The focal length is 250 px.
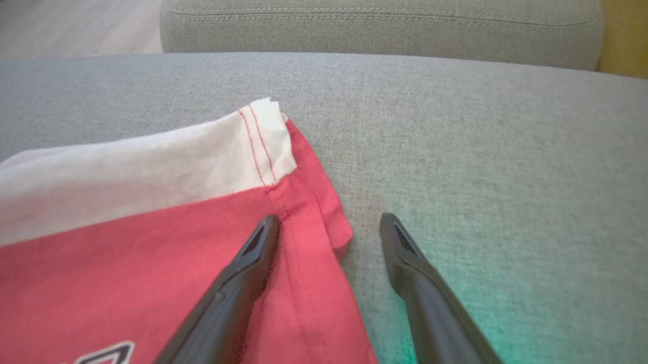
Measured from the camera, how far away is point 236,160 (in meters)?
0.115

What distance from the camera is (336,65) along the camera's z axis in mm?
182

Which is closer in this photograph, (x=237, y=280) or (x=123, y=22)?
(x=237, y=280)

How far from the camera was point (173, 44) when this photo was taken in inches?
13.11

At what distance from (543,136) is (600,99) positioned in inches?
2.35

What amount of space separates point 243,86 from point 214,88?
1.9cm

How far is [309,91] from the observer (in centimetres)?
16.5

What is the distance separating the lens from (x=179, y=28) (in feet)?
1.046

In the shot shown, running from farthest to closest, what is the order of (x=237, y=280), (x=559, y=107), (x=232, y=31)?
(x=232, y=31) > (x=559, y=107) > (x=237, y=280)

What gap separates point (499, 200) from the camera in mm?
110

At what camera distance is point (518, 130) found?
133 mm

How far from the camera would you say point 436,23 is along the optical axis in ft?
0.859

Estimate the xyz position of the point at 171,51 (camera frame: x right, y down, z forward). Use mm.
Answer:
(-200, -172, 337)

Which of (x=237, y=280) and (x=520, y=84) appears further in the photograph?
(x=520, y=84)

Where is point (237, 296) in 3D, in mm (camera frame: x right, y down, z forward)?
(-25, 34, 72)

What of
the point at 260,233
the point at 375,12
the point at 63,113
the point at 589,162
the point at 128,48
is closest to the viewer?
the point at 260,233

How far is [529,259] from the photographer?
91 millimetres

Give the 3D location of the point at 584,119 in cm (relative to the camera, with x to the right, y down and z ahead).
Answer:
(14.5, -3.5, 13.6)

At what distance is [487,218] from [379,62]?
0.426 ft

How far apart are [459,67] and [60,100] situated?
28.3 centimetres

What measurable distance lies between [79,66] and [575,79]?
0.369 metres

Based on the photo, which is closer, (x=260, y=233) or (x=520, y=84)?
(x=260, y=233)

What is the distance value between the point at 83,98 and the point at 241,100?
0.118m
